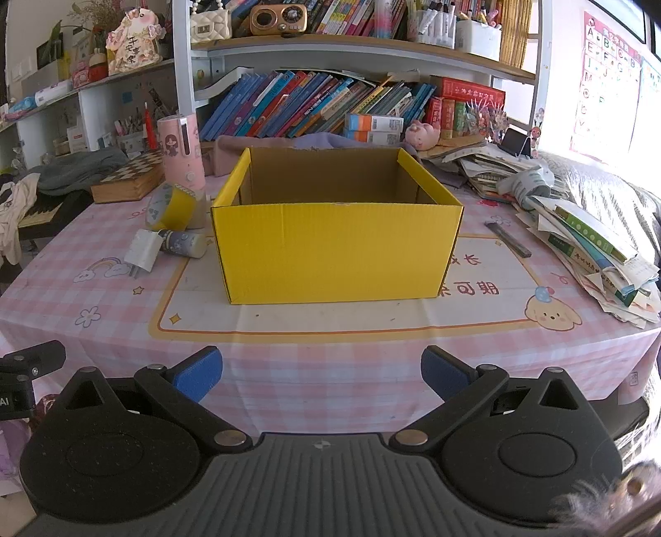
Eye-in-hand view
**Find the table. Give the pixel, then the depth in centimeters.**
<330, 342>, 29.9 cm

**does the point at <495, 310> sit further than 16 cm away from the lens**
yes

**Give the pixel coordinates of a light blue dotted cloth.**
The camera can't see the light blue dotted cloth from here.

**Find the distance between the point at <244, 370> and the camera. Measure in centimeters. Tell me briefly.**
About 28.4 cm from the camera.

